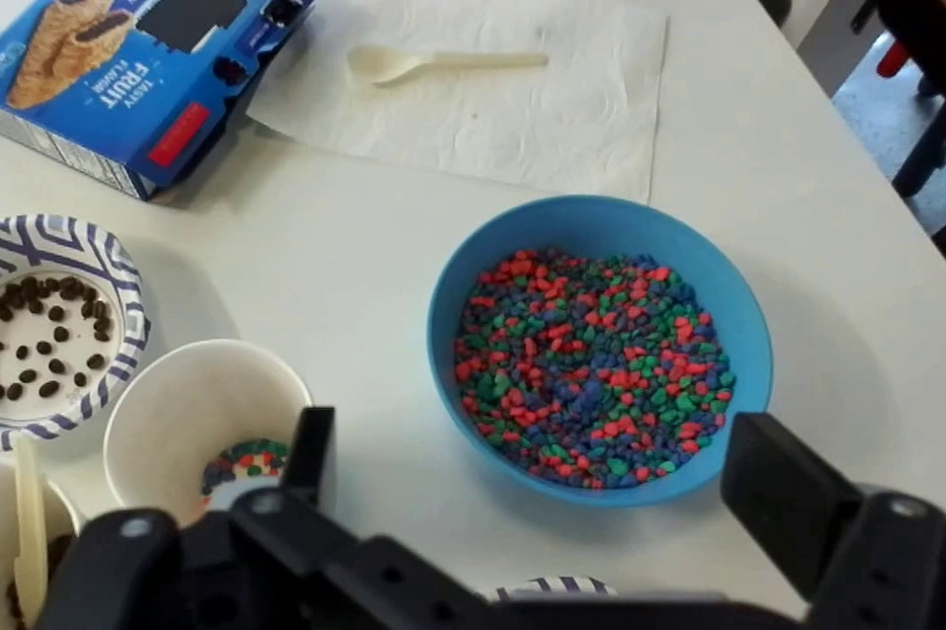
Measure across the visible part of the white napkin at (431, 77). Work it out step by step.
Real span ≈ 27.2 cm
Opposite edges: (277, 59), (657, 104)
Span in the image = √((657 − 277)² + (104 − 59)²) = 383 px
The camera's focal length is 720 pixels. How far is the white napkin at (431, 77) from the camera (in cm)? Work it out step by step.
Depth = focal length × real span / span in the image = 720 × 27.2 / 383 = 51.1 cm
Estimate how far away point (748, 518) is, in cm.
14.9
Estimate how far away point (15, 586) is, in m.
0.356
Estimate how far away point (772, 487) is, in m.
0.141
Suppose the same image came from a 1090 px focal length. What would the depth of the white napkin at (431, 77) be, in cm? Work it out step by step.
Depth = focal length × real span / span in the image = 1090 × 27.2 / 383 = 77.4 cm
